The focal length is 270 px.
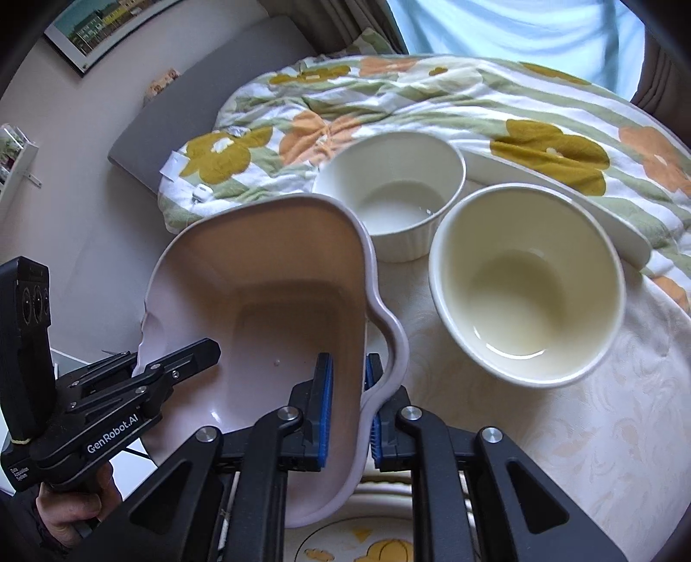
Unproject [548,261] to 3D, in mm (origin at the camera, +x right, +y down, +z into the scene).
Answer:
(130, -22, 132)

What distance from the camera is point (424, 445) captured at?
0.206ft

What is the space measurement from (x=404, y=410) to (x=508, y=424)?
0.300 feet

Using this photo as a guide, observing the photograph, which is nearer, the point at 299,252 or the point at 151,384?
the point at 151,384

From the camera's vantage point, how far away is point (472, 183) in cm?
18.0

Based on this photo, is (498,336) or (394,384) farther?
(498,336)

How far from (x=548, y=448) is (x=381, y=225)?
0.658ft

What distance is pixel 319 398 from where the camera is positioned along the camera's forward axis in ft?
0.290

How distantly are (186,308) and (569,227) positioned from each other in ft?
0.823

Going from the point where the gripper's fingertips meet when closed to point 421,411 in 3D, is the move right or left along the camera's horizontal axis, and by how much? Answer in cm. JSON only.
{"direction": "right", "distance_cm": 2.3}

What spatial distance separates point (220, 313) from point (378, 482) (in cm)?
15.3

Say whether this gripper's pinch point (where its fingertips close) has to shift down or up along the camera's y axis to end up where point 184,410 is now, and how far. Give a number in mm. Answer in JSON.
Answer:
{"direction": "down", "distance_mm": 37}

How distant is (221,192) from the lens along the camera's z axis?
1.836 ft

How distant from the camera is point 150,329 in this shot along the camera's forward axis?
13.2 centimetres

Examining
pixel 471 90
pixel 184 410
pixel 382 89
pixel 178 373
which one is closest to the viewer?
pixel 178 373

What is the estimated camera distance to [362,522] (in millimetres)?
105

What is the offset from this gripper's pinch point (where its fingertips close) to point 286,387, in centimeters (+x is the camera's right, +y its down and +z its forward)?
(-3.9, 2.2, 3.0)

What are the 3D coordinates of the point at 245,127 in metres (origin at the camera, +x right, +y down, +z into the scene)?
(-0.309, -0.518, 0.659)

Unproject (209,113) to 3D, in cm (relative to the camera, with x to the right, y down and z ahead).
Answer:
(-50.5, -67.5, 71.7)

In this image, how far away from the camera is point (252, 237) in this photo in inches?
6.23

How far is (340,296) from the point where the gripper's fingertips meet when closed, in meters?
0.057

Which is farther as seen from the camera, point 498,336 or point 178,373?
point 498,336

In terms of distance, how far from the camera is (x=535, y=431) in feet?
0.356

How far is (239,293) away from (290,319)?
0.046 m

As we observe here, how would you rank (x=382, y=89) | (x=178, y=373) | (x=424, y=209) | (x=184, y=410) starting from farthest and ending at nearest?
1. (x=382, y=89)
2. (x=424, y=209)
3. (x=184, y=410)
4. (x=178, y=373)

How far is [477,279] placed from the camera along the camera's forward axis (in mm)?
152
